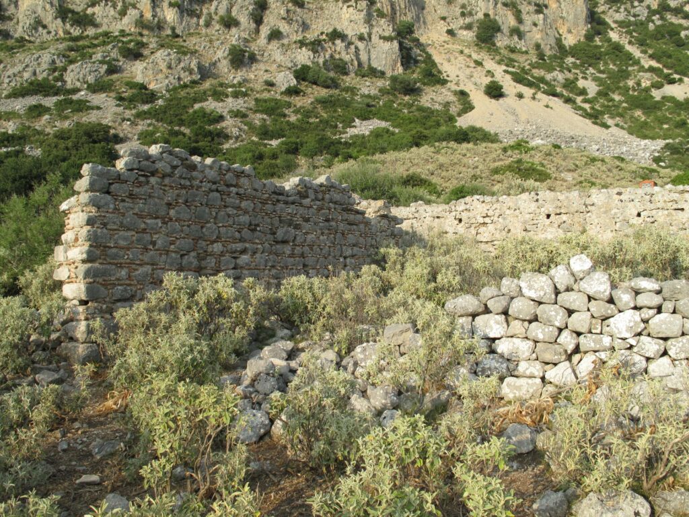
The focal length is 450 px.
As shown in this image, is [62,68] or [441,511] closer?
[441,511]

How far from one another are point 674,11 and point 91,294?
7797 centimetres

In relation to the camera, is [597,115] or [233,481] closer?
[233,481]

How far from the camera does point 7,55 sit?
136 feet

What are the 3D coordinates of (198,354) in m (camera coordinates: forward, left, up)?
(4.24, 1.36, -0.89)

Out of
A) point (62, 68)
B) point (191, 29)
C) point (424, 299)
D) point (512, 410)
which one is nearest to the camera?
point (512, 410)

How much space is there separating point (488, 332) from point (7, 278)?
8.08m

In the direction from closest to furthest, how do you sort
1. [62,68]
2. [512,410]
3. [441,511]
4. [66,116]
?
1. [441,511]
2. [512,410]
3. [66,116]
4. [62,68]

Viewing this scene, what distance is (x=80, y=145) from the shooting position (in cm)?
2575

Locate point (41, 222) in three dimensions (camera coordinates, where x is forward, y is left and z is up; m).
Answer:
(9.48, 6.32, 0.75)

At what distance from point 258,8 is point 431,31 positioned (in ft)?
77.5

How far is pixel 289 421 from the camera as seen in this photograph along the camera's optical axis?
358 centimetres

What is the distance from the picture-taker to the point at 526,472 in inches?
136

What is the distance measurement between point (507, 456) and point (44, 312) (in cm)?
550

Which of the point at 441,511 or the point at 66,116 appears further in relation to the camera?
the point at 66,116

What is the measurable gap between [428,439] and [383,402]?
1.26m

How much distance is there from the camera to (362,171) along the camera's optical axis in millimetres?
19703

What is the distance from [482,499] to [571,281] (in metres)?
3.28

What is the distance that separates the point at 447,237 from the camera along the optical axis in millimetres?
13219

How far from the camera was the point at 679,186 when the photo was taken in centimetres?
1166

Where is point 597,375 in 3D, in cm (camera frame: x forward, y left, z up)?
(445, -247, -114)

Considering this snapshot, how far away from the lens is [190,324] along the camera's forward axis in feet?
17.6

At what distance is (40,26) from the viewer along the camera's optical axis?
49.3 meters
